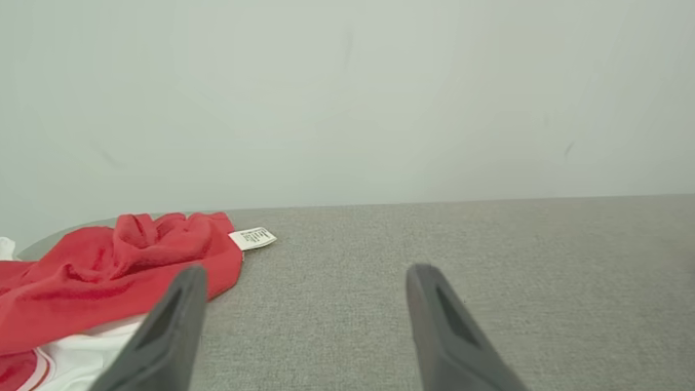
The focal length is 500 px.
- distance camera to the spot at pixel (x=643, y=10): 60.5 centimeters
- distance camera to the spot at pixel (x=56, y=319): 25.9 centimeters
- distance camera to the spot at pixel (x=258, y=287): 34.4 centimeters
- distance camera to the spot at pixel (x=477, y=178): 66.4 centimeters
